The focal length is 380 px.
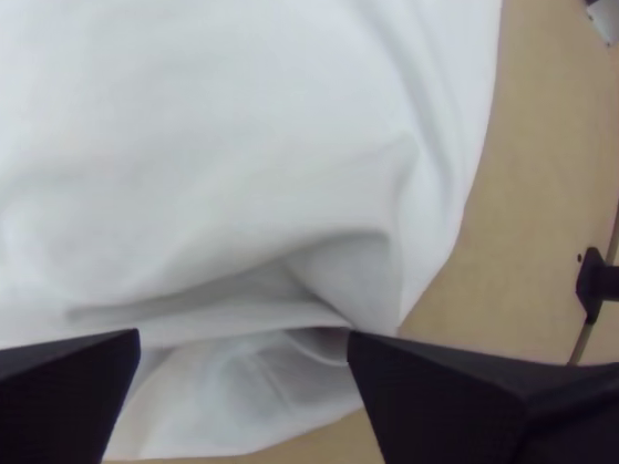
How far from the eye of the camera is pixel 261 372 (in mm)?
167

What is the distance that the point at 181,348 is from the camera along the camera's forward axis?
0.156 m

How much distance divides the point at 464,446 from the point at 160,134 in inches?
6.36

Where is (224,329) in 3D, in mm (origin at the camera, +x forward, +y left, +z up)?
(162, 37, -43)

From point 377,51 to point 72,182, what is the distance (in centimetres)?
17.3

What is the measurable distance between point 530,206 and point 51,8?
0.314 metres

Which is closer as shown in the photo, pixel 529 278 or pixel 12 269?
pixel 12 269

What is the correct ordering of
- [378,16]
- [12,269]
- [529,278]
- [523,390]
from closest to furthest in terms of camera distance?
[523,390] < [12,269] < [378,16] < [529,278]

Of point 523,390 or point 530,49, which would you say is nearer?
point 523,390

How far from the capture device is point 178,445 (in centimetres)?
15.3

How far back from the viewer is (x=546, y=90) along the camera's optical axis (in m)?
0.251

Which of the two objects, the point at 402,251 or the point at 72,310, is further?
the point at 402,251

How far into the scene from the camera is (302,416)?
0.567 feet

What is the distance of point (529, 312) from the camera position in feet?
0.744

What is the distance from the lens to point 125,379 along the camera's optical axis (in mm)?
91

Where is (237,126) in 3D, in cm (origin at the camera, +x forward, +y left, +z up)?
(17.0, 3.2, 4.9)

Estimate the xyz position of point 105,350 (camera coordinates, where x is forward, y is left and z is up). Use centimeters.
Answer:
(7.9, 4.8, -2.9)

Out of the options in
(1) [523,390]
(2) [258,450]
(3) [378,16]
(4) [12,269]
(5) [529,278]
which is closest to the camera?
(1) [523,390]

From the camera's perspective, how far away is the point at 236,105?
6.70 inches

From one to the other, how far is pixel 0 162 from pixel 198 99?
10.0 cm

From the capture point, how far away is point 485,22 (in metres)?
0.233

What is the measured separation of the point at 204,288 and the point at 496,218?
0.578 feet
